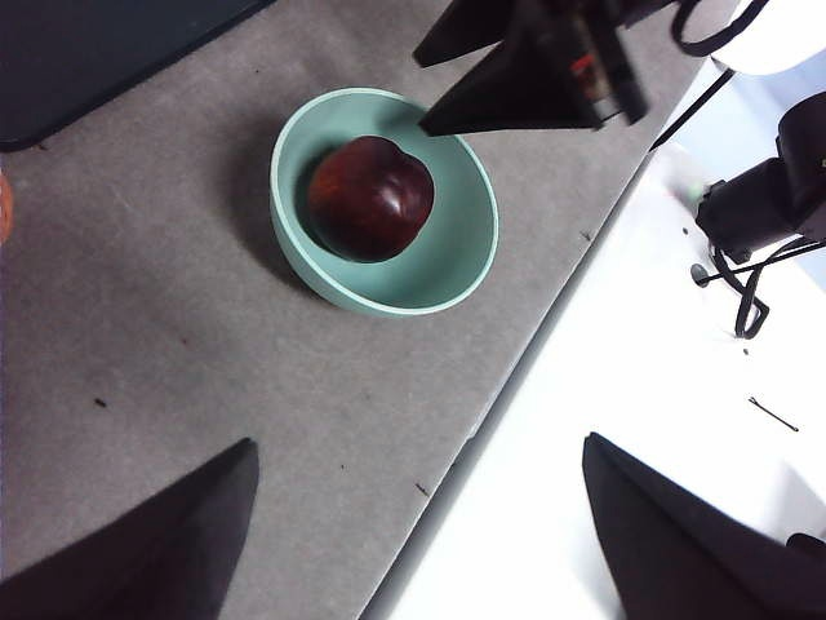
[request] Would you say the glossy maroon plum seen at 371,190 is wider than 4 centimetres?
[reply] yes
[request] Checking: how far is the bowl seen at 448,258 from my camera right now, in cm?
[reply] 32 centimetres from the camera.
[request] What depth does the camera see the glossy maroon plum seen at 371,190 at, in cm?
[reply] 28 centimetres or so.
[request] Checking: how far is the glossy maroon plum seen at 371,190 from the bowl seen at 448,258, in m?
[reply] That's roughly 0.07 metres.
